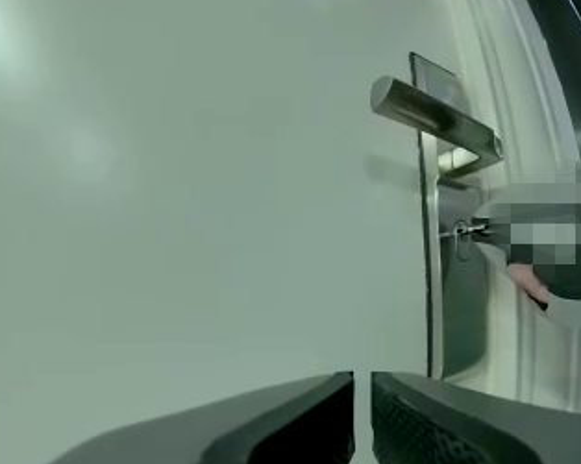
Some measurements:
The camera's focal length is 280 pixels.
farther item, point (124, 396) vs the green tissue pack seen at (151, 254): green tissue pack not found
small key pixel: (461, 232)
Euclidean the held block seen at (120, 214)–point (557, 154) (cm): held block not found
